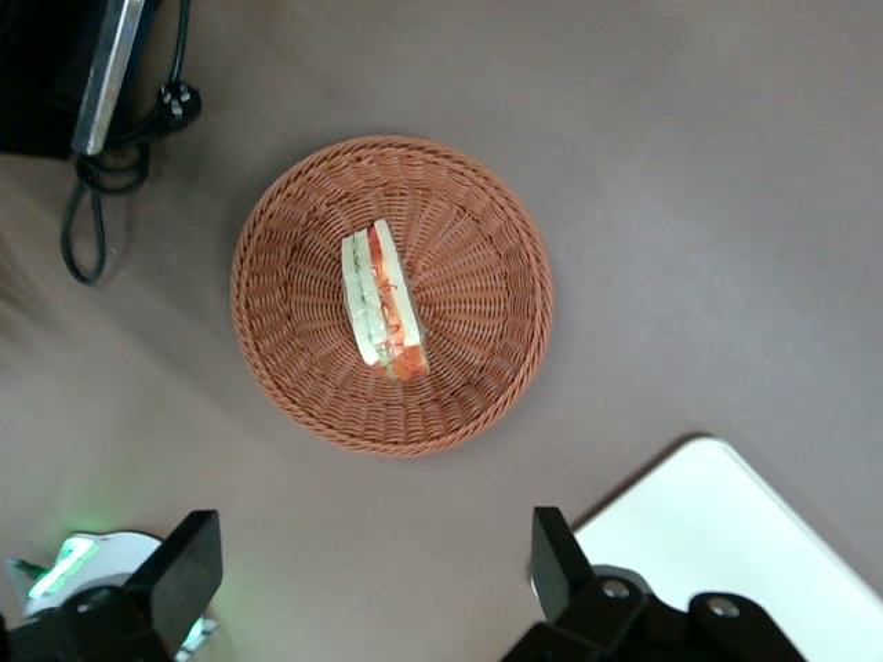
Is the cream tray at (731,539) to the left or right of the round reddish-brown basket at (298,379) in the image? right
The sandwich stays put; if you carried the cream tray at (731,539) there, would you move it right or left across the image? left
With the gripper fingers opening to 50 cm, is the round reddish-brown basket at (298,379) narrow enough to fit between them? yes
